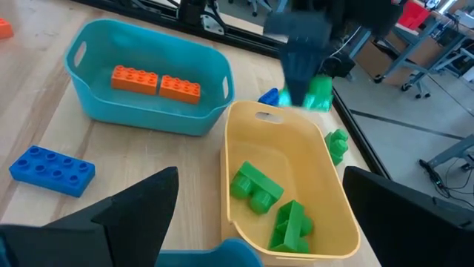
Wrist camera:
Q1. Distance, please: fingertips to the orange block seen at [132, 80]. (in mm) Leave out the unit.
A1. 308

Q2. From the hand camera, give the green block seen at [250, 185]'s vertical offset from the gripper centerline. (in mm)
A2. 110 down

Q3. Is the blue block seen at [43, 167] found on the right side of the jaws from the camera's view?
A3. no

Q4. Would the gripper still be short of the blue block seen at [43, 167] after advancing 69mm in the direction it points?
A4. yes

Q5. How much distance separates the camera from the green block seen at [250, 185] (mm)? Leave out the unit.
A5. 301

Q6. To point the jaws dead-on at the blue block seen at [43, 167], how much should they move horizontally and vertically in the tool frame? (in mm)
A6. 202 left, 57 down

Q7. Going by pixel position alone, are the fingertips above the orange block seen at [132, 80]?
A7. no

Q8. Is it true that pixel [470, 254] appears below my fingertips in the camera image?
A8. yes

